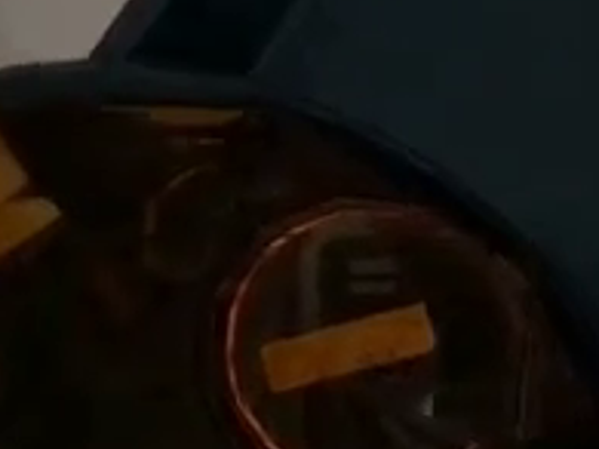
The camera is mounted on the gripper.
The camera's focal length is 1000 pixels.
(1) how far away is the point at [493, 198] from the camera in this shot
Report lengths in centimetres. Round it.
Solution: That's 20 centimetres.
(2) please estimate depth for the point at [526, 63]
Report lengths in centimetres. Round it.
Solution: It's roughly 20 centimetres from the lens.
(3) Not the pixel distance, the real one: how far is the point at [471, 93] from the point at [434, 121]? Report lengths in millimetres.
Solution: 10 millimetres
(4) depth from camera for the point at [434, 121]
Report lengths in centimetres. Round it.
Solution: Approximately 21 centimetres.
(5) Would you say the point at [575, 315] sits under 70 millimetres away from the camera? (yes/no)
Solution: no
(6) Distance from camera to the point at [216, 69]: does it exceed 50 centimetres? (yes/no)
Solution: no
